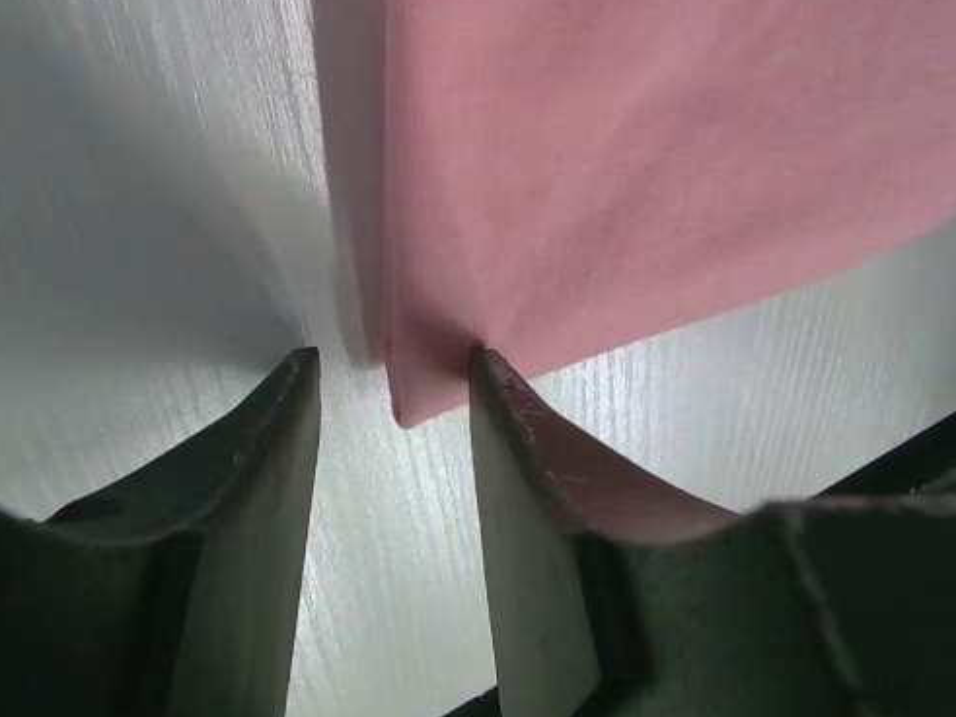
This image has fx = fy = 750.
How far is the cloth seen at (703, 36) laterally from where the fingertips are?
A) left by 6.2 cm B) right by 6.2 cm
B
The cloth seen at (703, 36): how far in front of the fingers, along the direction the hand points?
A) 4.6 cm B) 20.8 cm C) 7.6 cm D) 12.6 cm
A
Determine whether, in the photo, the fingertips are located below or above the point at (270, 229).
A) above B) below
B
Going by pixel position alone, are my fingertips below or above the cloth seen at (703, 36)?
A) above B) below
B
